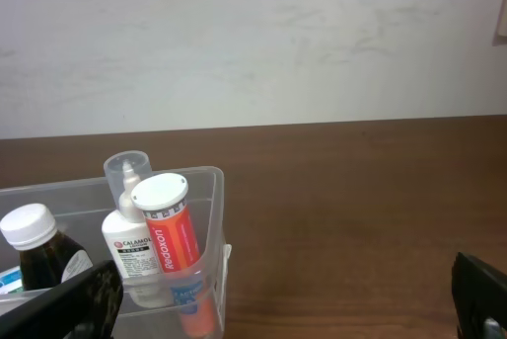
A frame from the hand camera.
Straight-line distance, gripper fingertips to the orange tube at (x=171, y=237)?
127 millimetres
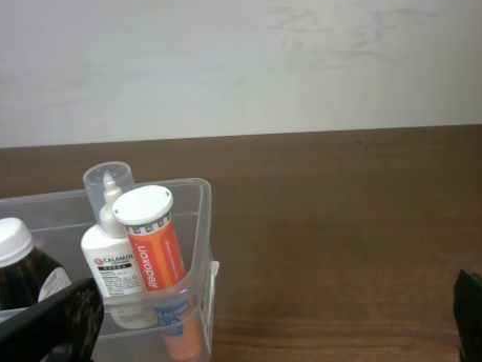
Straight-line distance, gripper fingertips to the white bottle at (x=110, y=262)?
182 millimetres
